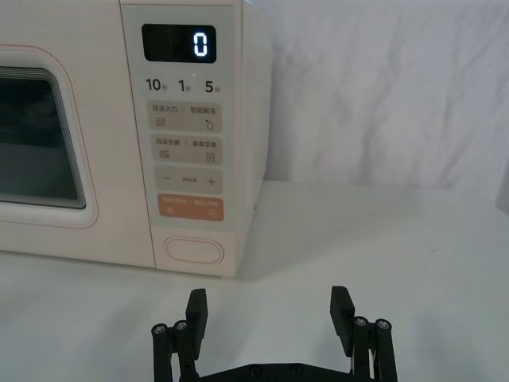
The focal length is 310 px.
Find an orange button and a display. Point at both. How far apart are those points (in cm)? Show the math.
Orange button: pixel (173, 206), depth ≈ 27.5 cm
Display: pixel (167, 43), depth ≈ 21.6 cm
Offset across the image ≈ 11.6 cm
Depth offset = 27.5 − 21.6 = 5.9 cm
Straight-line distance = √(offset across the image² + depth offset²) = √(11.6² + 5.9²) = 13.0 cm
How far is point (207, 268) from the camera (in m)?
0.302
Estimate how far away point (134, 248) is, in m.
0.304
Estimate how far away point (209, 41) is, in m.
0.213
